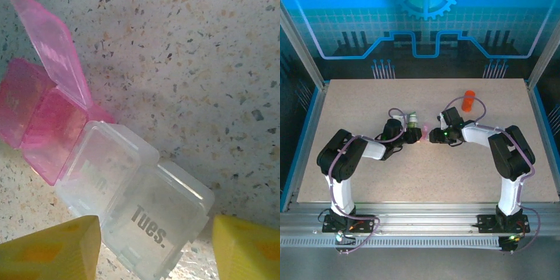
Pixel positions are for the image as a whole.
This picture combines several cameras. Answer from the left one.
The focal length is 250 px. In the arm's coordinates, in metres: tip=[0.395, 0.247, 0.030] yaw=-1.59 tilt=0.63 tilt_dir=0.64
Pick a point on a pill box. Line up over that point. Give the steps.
Pill box: pixel (107, 171)
Going straight down, the gripper lands at: (155, 227)
Offset right in the image ≈ -0.018 m
Offset up in the image ≈ 0.021 m
Image right, in the arm's axes = (cos(yaw), sin(yaw)) = (cos(-1.59), sin(-1.59)) = (-0.019, -1.000)
Image up, in the arm's axes = (-sin(yaw), cos(yaw)) = (1.000, -0.019)
Move = offset right × image right + offset up × image up = -0.018 × (-0.019, -1.000) + 0.021 × (1.000, -0.019) = (0.021, 0.018) m
New position = tip + move = (0.395, 0.247) + (0.021, 0.018) = (0.416, 0.265) m
Distance to move = √(0.021² + 0.018²) = 0.028 m
Lined up before the move (within 0.02 m)? 0.028 ≥ 0.02, so no
